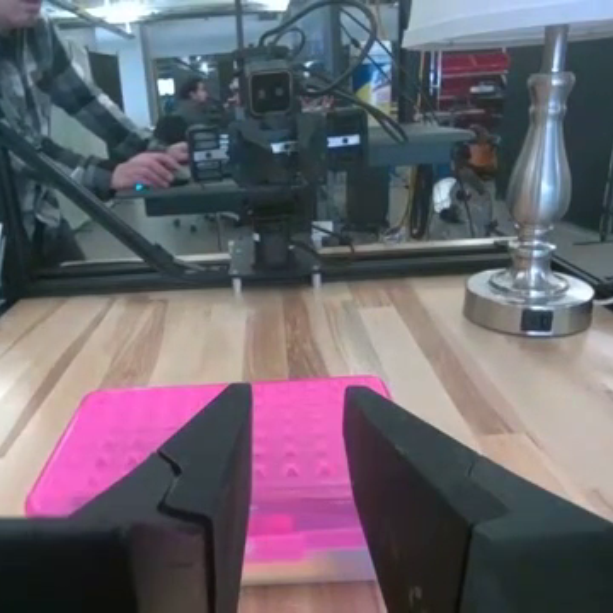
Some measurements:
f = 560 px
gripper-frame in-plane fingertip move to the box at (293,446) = right by 0.01 meters, then down by 0.12 meters
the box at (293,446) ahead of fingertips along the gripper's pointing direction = 0.16 meters
